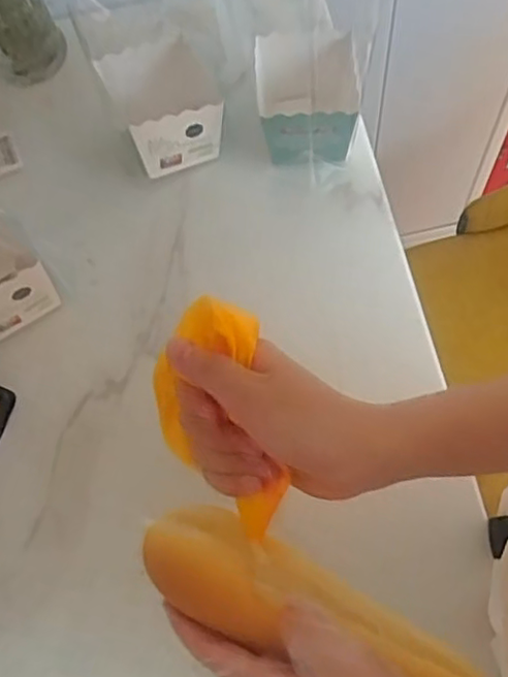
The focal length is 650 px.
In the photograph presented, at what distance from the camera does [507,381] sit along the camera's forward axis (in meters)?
0.319

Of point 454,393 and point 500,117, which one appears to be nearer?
point 454,393

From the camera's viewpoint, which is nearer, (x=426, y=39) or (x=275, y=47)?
(x=275, y=47)

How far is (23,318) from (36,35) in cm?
30.5

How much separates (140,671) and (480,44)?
1047mm

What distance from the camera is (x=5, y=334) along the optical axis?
2.024 ft

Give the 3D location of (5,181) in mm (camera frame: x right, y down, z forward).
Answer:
(-240, -150, 677)

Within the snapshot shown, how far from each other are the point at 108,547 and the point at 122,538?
0.044 ft

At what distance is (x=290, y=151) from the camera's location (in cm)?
63.9

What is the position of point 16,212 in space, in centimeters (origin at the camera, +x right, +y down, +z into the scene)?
(-22.5, -11.7, 65.6)

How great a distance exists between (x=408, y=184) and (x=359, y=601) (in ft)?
3.658

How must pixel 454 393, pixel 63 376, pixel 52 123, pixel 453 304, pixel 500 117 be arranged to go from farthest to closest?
pixel 500 117 > pixel 453 304 > pixel 52 123 > pixel 63 376 > pixel 454 393

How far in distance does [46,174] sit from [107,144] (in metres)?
0.066

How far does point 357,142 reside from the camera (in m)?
0.673

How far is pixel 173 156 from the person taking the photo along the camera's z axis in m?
0.654

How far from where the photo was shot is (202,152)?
66.1cm

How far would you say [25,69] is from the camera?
73.8 centimetres

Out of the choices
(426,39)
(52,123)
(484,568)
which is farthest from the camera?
(426,39)

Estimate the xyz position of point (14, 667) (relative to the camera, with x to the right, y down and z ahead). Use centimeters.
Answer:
(-19.2, 26.6, 51.6)

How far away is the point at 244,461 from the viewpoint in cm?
31.3

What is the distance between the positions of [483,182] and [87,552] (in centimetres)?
108.7

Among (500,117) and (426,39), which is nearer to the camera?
(426,39)

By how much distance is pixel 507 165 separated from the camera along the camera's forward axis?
128.8 cm
